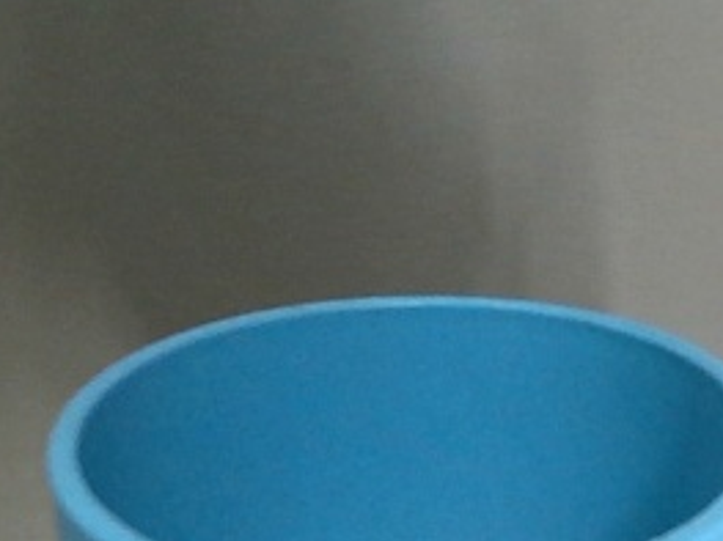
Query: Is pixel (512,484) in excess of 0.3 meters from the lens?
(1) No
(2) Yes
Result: 1
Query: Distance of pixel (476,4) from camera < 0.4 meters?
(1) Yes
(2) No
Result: 1
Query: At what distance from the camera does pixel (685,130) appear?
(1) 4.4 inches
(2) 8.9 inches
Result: 2
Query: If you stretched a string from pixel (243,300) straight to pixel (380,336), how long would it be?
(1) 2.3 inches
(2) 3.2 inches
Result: 2
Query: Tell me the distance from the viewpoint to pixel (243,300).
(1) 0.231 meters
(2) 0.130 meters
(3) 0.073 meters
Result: 1
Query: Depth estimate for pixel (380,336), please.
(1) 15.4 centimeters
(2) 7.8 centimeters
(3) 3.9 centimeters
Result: 1
